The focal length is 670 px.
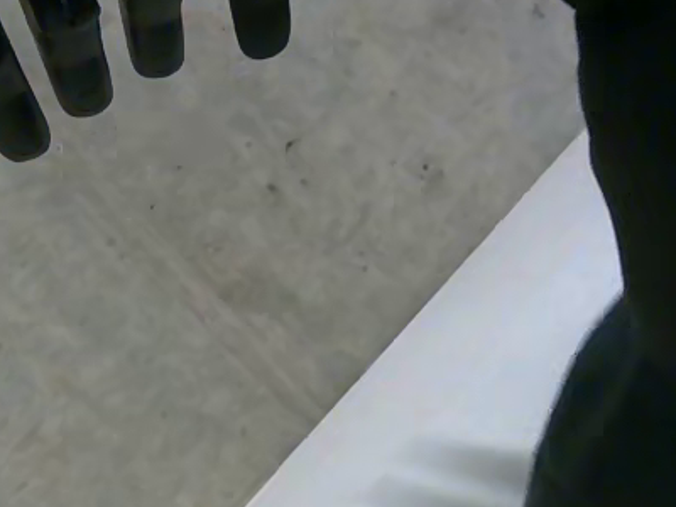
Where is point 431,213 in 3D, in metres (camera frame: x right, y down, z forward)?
(0.077, -0.032, 0.567)

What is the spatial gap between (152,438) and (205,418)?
0.131ft

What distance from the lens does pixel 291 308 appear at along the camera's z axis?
509 mm

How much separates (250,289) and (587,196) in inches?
9.87

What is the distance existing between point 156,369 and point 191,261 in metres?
0.084

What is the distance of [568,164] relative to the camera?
579 mm

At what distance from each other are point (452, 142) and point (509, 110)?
0.068m

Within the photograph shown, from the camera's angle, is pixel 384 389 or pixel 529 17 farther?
pixel 529 17

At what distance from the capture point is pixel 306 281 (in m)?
0.518

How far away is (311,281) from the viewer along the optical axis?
0.519 meters

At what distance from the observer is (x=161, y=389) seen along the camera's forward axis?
46.4 cm

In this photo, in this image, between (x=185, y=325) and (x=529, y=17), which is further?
(x=529, y=17)

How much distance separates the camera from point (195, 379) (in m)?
0.474

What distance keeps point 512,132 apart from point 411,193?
118 mm

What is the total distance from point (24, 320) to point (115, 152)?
13.9 cm

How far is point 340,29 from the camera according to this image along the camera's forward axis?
0.571m

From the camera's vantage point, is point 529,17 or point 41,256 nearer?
point 41,256

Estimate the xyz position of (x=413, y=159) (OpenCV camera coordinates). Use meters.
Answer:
(0.062, -0.077, 0.571)

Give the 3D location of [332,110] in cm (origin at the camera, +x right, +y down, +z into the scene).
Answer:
(-0.6, -11.6, 55.4)

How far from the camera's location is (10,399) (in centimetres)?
42.8

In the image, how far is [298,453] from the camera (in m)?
0.474
